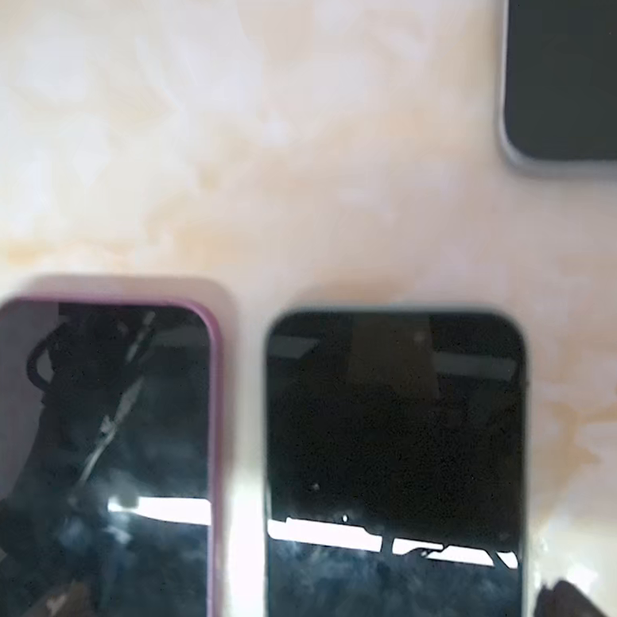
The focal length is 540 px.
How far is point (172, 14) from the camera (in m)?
0.16
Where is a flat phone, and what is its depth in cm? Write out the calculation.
Position in the image: (393, 450)
Edge pixels: (265, 546), (525, 546)
Size in pixels = 525 − 265 = 260 px
Physical size ≈ 7.3 cm
Distance from the camera = focal length × physical size / size in pixels = 540 × 7.3 / 260 = 15.2 cm
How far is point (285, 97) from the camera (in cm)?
15.5
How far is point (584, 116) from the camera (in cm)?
13.7
